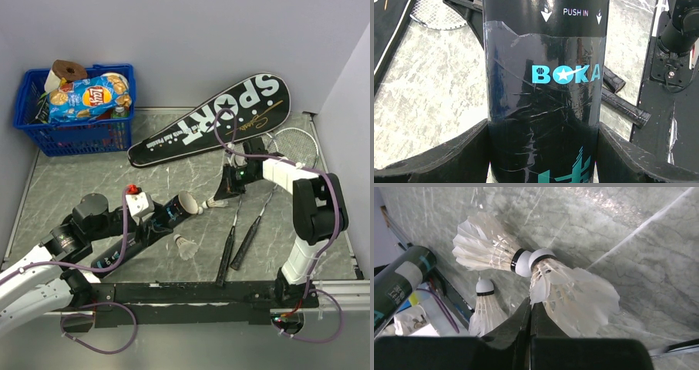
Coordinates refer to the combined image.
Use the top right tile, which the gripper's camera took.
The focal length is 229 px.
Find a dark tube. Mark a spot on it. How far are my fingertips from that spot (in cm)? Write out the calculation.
Where the fingertips would meet: pixel (545, 125), depth ≈ 14.9 cm
Dark tube: pixel (543, 45), depth ≈ 9.4 cm
Ahead = object depth − fingertip depth = 9.4 − 14.9 = -5.5 cm
Right of the fingertips ≈ 0.1 cm
Down from the fingertips ≈ -4.0 cm
Total distance = √(ahead² + right² + down²) = √((-5.5)² + 0.1² + (-4.0)²) = 6.8 cm
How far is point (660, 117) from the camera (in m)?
0.402
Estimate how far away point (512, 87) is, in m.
0.102
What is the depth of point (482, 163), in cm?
12.2
